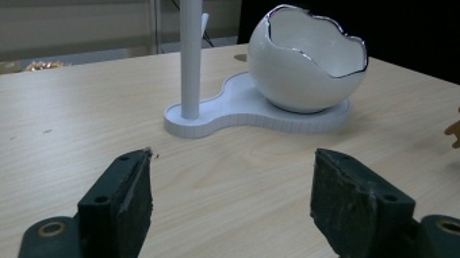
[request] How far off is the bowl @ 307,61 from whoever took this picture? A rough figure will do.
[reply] Estimated at 29 cm.
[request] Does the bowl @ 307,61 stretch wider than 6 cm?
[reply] yes
